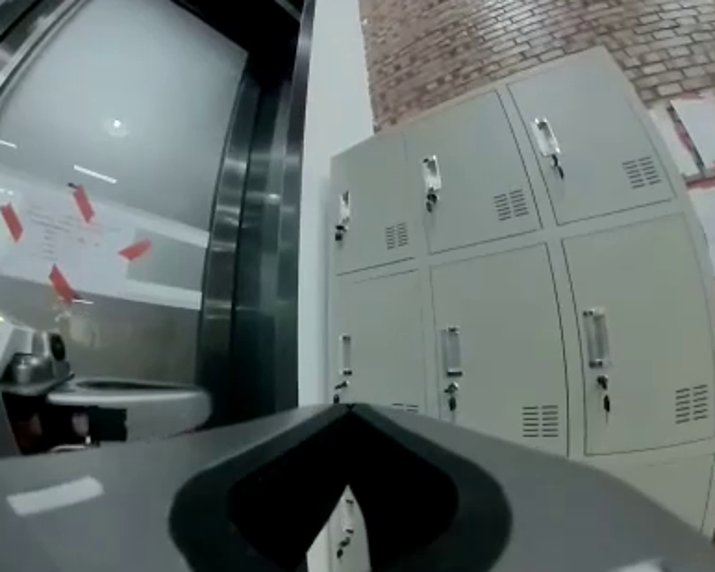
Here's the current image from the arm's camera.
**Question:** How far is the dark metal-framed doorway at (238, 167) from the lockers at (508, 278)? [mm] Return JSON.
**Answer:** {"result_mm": 908}

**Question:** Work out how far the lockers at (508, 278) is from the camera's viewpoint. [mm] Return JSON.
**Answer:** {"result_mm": 538}

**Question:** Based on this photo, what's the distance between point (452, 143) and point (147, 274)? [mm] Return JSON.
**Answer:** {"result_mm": 875}

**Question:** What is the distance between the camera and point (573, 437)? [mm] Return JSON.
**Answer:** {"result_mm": 407}

